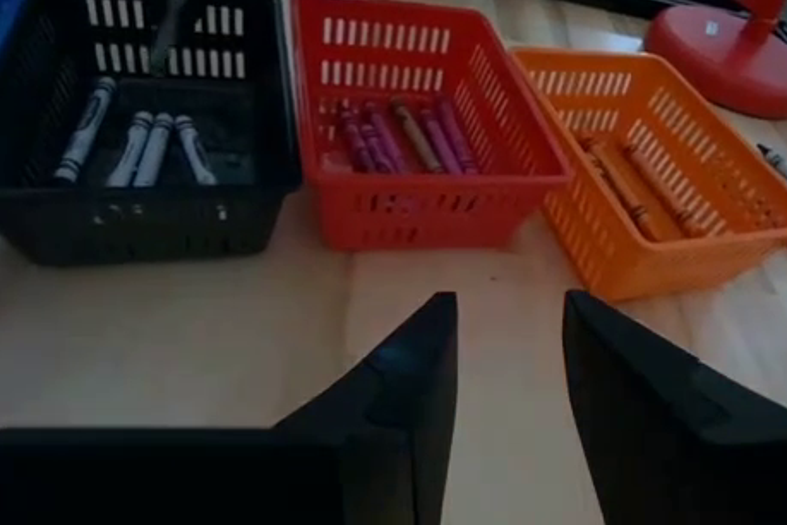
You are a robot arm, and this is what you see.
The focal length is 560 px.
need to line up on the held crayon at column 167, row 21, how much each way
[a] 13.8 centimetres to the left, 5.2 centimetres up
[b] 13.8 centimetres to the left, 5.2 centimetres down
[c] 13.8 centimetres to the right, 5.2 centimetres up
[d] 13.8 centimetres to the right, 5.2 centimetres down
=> a
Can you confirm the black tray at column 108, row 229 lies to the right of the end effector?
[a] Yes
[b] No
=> b
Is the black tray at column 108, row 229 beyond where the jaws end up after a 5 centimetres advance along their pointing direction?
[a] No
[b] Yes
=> b
